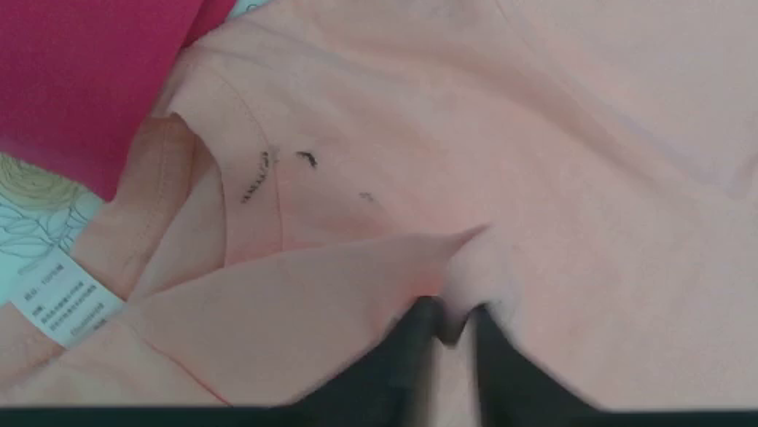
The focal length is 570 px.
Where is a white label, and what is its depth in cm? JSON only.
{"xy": [56, 296], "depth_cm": 21.0}
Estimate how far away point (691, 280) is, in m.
0.280
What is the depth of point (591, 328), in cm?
26.9
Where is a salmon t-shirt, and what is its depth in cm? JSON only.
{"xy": [556, 114], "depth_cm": 25.9}
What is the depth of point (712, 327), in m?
0.284
